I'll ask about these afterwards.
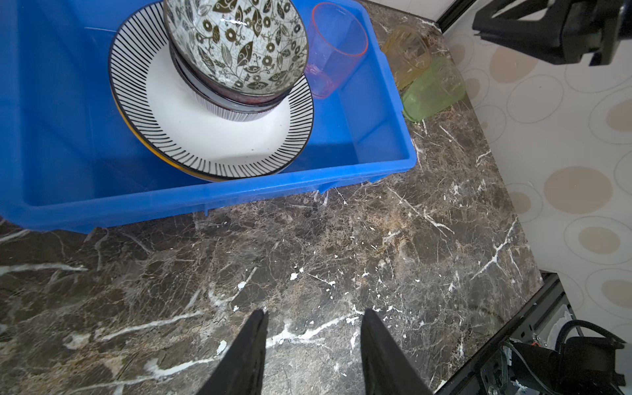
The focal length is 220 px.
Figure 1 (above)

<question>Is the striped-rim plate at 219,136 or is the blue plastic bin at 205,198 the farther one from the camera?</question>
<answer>striped-rim plate</answer>
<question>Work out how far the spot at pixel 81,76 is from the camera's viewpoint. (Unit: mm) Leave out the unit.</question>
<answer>230</answer>
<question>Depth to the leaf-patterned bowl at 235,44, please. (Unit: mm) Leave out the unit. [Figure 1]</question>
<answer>233</answer>
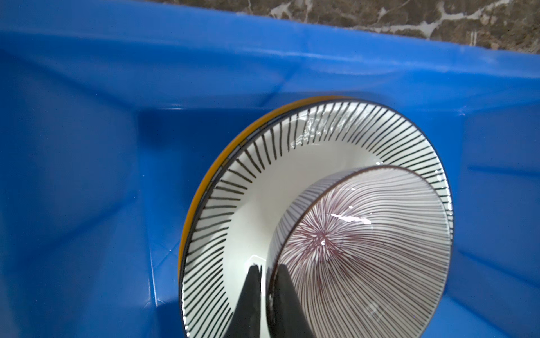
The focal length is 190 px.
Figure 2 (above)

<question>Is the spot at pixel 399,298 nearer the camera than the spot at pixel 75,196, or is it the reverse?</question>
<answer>spot at pixel 75,196</answer>
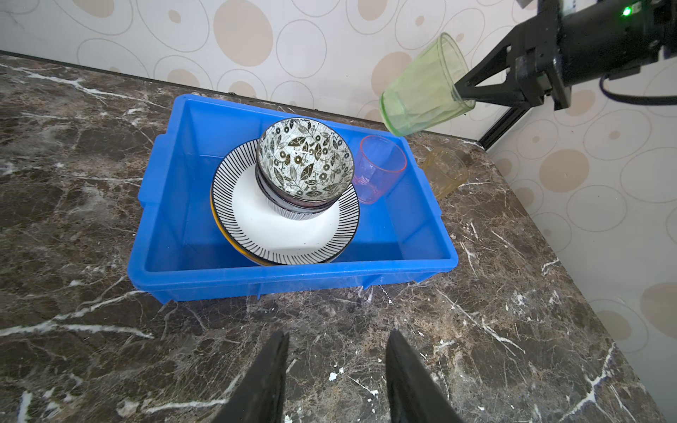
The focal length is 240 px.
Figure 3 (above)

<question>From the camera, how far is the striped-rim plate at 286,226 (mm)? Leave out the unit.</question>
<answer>336</answer>
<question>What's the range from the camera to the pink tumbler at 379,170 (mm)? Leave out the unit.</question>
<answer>365</answer>
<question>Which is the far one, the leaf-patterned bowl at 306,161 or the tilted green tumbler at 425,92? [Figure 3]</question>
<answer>leaf-patterned bowl</answer>
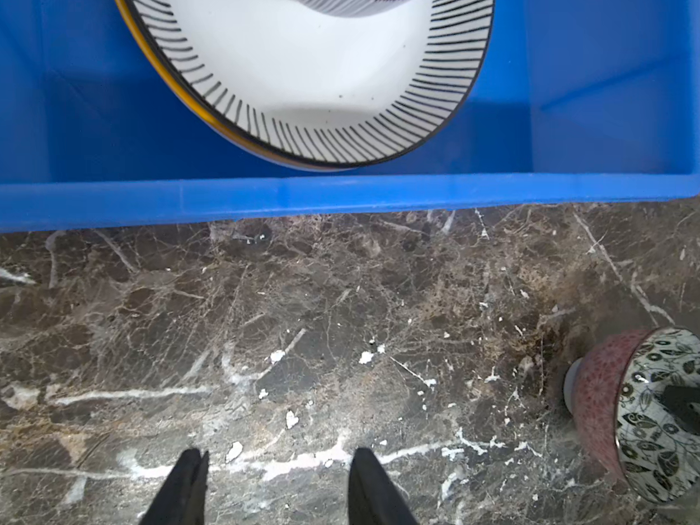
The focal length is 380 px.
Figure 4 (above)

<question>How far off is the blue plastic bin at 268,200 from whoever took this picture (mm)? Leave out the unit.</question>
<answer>128</answer>
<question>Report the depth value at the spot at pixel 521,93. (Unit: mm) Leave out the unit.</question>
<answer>319</answer>
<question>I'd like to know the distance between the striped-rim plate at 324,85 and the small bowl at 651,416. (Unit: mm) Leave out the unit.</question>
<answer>338</answer>
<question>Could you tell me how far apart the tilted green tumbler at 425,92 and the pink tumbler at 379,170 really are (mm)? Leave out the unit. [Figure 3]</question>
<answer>119</answer>
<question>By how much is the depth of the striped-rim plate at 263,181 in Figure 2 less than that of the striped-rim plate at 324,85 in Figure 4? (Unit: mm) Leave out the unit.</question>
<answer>82</answer>
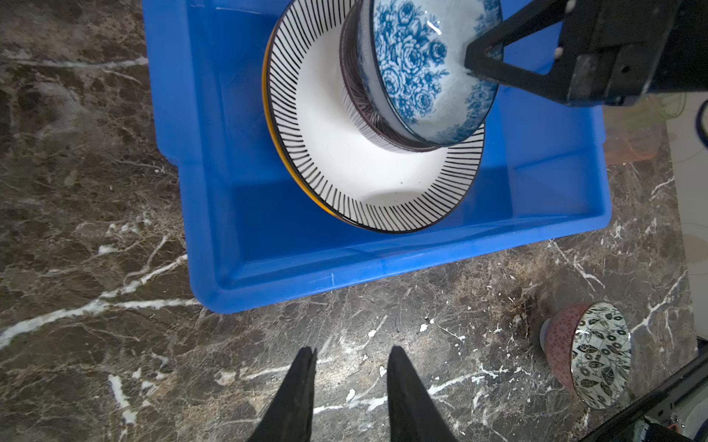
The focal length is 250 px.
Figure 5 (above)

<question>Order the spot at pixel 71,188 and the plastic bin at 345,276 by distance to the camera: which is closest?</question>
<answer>plastic bin at 345,276</answer>
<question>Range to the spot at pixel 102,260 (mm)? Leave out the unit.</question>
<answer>190</answer>
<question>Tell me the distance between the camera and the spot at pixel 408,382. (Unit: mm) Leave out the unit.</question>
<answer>74</answer>
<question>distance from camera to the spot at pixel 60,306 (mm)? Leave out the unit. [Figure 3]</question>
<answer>241</answer>
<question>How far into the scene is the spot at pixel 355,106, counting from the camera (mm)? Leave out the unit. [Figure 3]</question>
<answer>622</answer>
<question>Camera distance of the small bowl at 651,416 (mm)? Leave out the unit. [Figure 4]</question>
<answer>339</answer>
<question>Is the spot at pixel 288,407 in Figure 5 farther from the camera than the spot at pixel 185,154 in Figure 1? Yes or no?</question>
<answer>no</answer>
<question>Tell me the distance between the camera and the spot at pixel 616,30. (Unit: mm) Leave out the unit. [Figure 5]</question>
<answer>124</answer>
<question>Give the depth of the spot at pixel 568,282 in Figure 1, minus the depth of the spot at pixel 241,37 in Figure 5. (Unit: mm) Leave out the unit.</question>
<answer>328</answer>
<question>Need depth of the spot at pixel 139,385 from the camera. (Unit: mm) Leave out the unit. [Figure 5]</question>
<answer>194</answer>
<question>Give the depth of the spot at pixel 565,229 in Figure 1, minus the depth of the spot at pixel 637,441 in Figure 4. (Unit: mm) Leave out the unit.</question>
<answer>213</answer>
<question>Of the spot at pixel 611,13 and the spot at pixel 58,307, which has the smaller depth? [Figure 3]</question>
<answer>spot at pixel 611,13</answer>
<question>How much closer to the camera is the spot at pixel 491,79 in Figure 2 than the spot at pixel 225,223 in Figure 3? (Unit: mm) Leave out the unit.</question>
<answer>172</answer>
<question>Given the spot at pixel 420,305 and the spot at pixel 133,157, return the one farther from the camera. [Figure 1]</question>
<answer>spot at pixel 420,305</answer>
